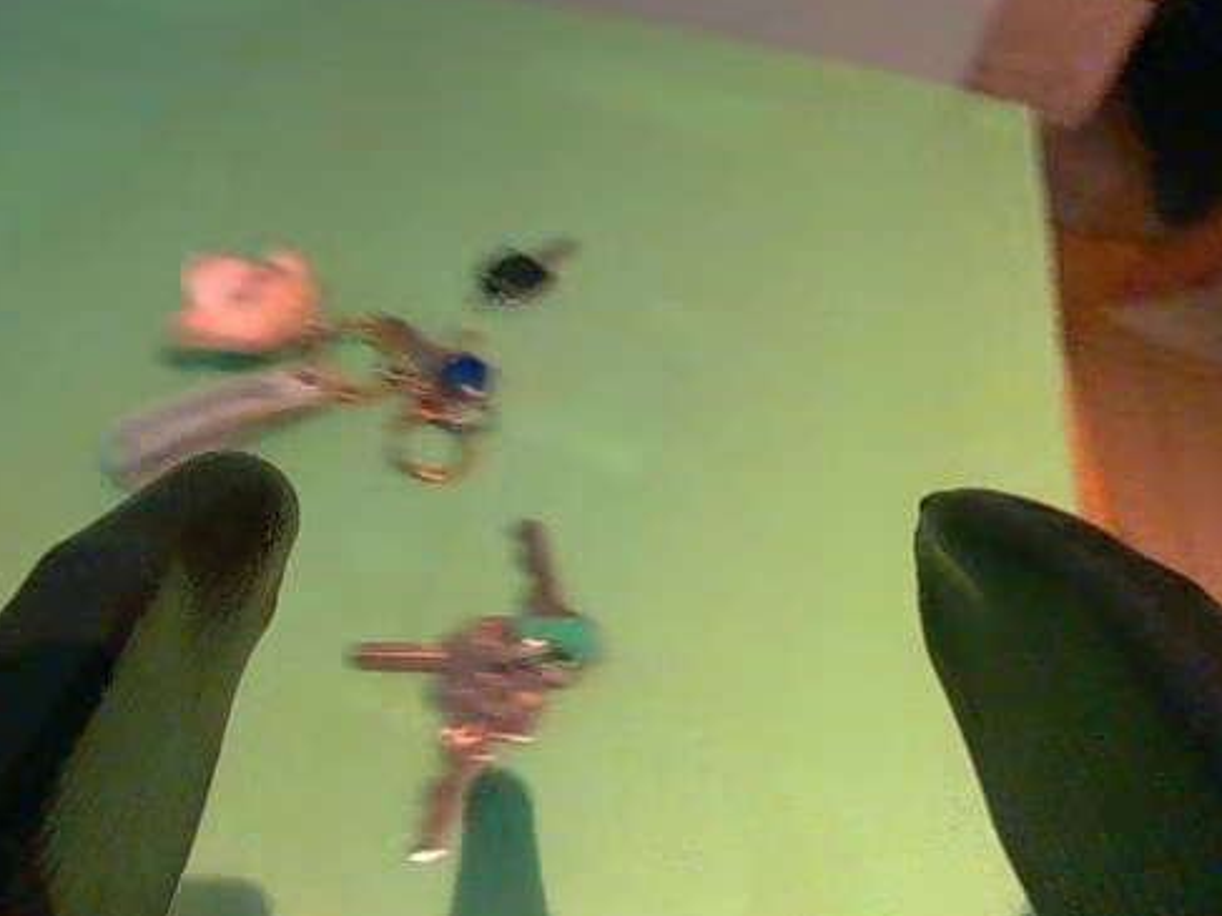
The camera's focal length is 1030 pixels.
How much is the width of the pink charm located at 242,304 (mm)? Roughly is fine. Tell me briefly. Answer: Looks like 37mm.
